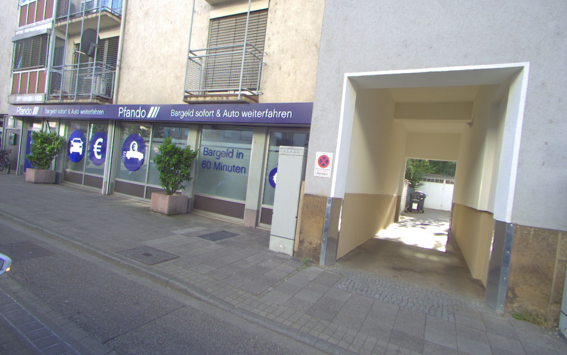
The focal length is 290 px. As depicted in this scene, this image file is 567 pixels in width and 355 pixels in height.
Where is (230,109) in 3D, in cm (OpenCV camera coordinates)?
(-132, -176, 704)

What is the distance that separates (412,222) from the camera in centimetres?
1429

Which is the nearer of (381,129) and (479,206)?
(479,206)

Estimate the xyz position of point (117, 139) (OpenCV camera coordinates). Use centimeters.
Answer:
(-568, -151, 991)

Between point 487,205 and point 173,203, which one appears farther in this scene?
point 173,203

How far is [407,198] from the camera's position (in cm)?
1990

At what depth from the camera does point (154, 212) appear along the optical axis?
7.66 m

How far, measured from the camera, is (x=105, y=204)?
27.2 feet

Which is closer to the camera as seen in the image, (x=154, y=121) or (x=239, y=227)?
(x=239, y=227)

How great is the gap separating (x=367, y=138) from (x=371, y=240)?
283 cm

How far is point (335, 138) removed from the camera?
4844 millimetres

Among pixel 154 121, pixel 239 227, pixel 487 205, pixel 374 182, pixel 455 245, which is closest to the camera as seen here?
pixel 487 205

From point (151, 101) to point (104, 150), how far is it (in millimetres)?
2828

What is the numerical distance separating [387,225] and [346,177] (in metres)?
6.54

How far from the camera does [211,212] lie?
7.94 m

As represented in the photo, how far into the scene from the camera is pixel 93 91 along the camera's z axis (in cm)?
970

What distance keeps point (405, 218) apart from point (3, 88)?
21402 millimetres

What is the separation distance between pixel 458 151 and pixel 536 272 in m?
10.8

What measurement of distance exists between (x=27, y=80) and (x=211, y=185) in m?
9.74

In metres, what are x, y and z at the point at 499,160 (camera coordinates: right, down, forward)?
(3.45, -0.39, 4.68)

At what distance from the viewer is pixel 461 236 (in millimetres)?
8570

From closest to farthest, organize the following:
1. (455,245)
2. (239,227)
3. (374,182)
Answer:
1. (239,227)
2. (374,182)
3. (455,245)

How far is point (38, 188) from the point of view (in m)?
10.1
